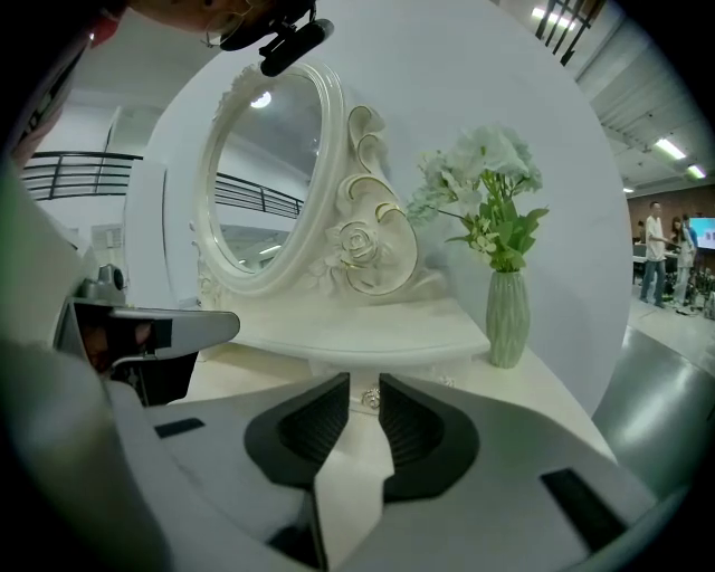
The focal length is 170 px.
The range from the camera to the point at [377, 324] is 0.186 m.
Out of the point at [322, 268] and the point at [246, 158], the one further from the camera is the point at [246, 158].
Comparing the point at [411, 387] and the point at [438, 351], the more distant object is the point at [438, 351].
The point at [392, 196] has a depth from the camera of 0.219 m.
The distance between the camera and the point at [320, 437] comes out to 0.072 m.
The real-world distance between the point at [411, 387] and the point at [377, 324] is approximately 0.104 m.
